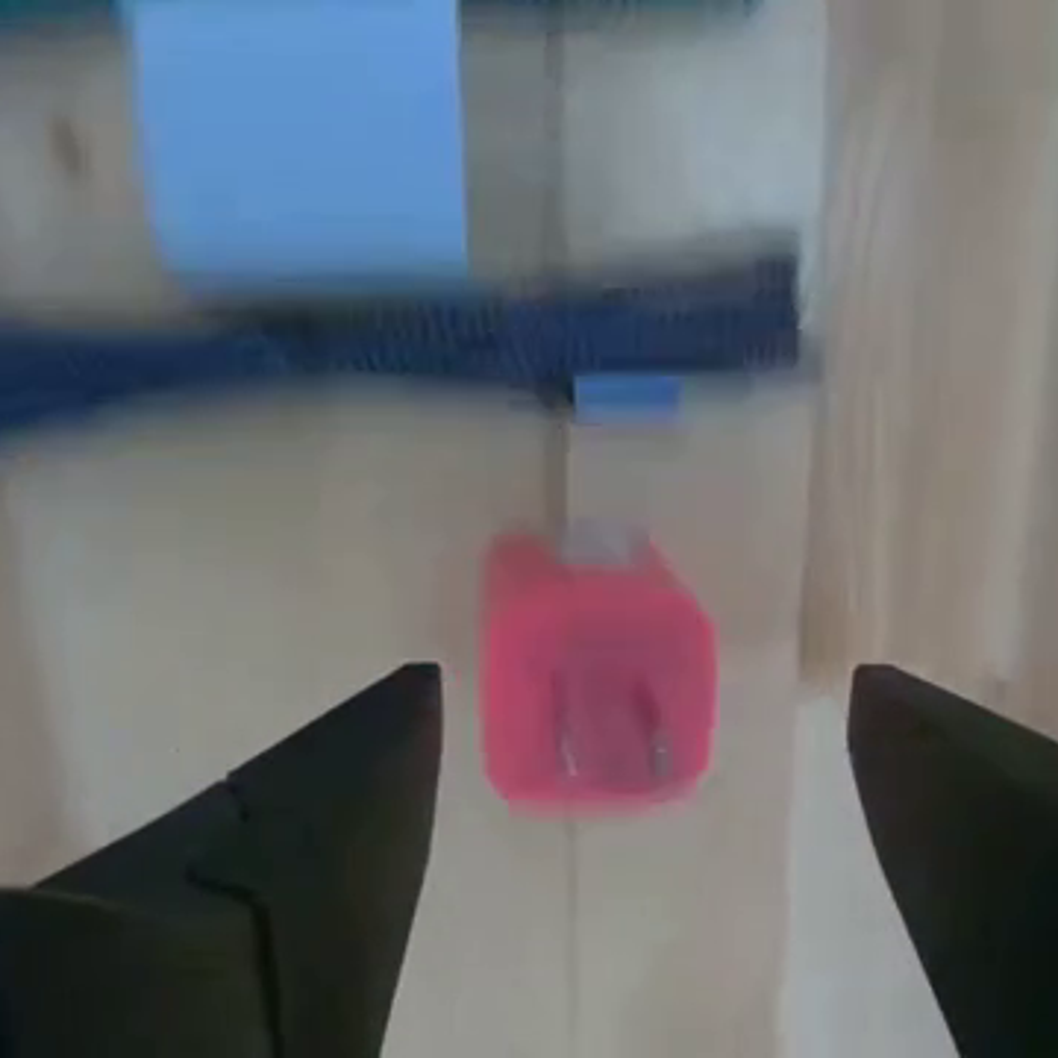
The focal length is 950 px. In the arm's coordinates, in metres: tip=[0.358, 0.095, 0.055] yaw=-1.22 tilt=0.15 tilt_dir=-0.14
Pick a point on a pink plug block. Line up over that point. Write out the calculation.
Pink plug block: at (598, 630)
Going straight down, the gripper lands at: (618, 622)
Offset right in the picture ≈ -0.003 m
Offset up in the picture ≈ -0.001 m
Picture right, in the arm's axes = (cos(yaw), sin(yaw)) = (cos(-1.22), sin(-1.22)) = (0.344, -0.939)
Picture up, in the arm's axes = (-sin(yaw), cos(yaw)) = (0.939, 0.344)
Move = offset right × picture right + offset up × picture up = -0.003 × (0.344, -0.939) + (-0.001) × (0.939, 0.344) = (-0.002, 0.002) m
New position = tip + move = (0.358, 0.095) + (-0.002, 0.002) = (0.356, 0.097) m
Length of the move = √((-0.002)² + 0.002²) = 0.003 m
Lined up to begin with (within 0.02 m)? 0.003 < 0.02, so yes
